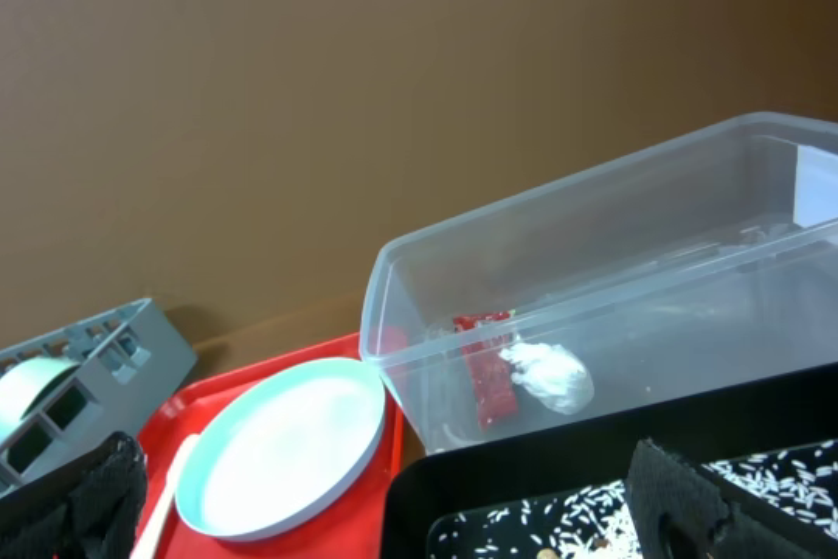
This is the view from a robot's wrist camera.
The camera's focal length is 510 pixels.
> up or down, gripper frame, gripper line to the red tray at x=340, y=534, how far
211 millimeters down.
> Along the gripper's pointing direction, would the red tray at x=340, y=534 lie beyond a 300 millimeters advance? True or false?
False.
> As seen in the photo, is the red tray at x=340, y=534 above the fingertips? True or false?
False.
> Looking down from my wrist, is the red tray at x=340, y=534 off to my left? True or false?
True.
